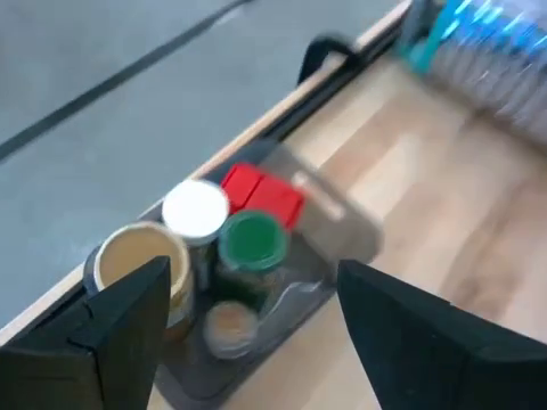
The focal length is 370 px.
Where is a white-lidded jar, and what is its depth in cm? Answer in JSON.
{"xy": [194, 208], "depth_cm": 25.2}
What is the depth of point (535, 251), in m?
0.364
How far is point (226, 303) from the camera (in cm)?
27.1
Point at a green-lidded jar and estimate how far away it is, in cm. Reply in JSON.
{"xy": [253, 235], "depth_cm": 24.5}
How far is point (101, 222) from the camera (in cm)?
133.7
